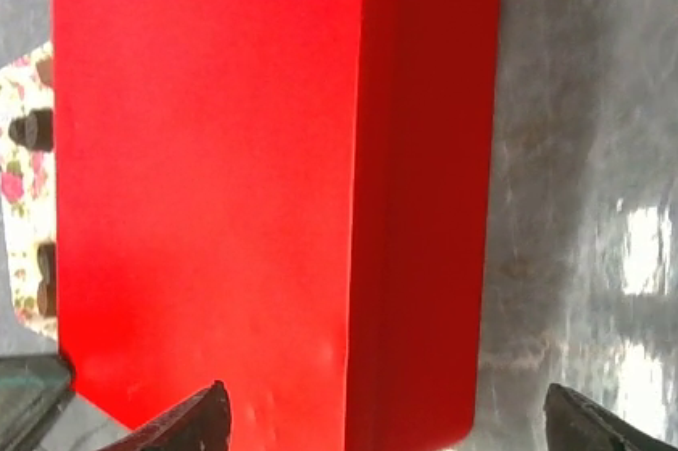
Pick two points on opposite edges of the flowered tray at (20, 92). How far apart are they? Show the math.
Real size ≈ 22.2 cm
Opposite edges: (21, 56), (29, 328)
Size in the image = √((29 − 21)² + (328 − 56)²) = 272 px
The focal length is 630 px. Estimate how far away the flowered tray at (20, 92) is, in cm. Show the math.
Distance from the camera = focal length × real size / size in the image = 630 × 22.2 / 272 = 51.4 cm
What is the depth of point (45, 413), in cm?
32.2
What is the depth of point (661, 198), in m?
0.174
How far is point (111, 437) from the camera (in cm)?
48.6
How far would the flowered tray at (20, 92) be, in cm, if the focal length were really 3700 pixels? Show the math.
Distance from the camera = focal length × real size / size in the image = 3700 × 22.2 / 272 = 302.0 cm
